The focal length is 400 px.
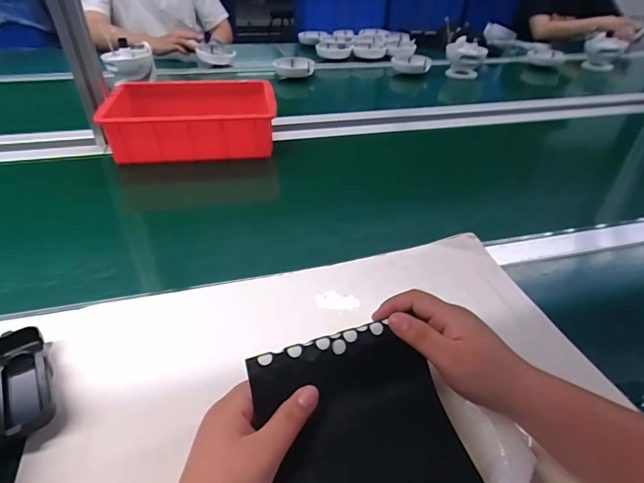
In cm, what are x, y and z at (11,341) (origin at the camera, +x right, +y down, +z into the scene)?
(-28.2, 9.1, 36.2)

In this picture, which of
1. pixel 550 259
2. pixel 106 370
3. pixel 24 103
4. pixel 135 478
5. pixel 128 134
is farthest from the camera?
pixel 24 103

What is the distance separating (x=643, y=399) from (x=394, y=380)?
0.815 ft

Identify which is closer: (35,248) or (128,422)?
(128,422)

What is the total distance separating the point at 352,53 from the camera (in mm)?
1258

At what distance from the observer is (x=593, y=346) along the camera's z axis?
1.285 feet

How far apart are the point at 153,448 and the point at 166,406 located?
3.6cm

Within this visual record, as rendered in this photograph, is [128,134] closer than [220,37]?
Yes

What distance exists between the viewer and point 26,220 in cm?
97.3

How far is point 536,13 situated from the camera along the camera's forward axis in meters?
1.517

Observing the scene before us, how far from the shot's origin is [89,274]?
0.463 metres

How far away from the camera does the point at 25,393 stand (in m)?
0.340

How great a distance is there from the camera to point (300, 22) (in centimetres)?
222.7

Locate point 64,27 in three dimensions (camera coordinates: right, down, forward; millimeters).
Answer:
(-404, -336, 626)

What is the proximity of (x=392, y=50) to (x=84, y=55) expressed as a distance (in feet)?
3.055

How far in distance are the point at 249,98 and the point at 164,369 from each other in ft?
1.997

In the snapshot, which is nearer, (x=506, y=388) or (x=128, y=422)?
(x=506, y=388)

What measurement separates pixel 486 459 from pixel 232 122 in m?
0.596

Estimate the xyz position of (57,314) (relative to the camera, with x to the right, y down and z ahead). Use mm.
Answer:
(-269, 75, 405)

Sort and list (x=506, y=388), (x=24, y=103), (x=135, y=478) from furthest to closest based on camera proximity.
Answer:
(x=24, y=103)
(x=135, y=478)
(x=506, y=388)

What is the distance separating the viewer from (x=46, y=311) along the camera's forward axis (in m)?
0.409

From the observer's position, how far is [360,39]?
1.376 metres

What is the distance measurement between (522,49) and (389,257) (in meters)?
1.272
